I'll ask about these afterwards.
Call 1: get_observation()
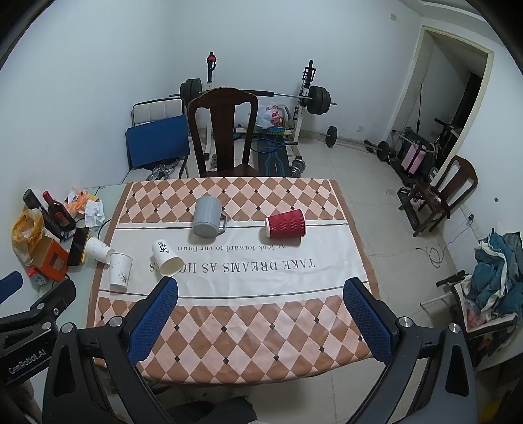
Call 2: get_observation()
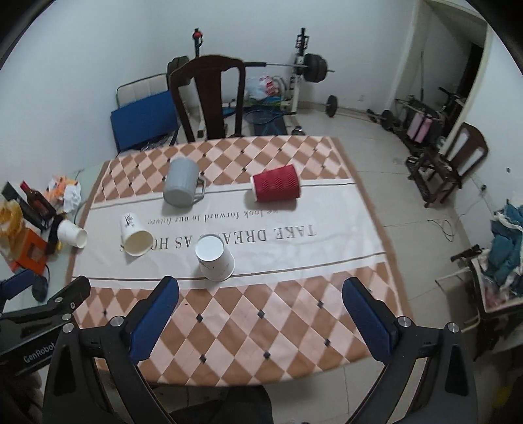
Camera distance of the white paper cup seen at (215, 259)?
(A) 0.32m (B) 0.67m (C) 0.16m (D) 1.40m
A
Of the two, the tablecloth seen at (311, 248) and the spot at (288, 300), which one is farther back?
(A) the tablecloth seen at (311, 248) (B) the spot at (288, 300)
A
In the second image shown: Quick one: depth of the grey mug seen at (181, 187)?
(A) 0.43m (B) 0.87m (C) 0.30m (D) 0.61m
A
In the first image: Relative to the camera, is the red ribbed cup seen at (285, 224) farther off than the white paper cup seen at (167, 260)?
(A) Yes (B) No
A
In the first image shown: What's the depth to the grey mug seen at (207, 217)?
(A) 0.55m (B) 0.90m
A
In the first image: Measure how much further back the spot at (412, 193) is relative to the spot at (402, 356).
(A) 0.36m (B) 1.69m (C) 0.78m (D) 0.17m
B
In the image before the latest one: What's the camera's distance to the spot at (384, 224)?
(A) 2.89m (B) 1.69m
B
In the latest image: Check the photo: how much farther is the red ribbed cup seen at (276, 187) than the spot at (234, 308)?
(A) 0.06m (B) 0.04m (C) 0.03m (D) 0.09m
D
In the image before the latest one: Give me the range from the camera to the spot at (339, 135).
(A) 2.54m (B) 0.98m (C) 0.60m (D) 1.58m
A
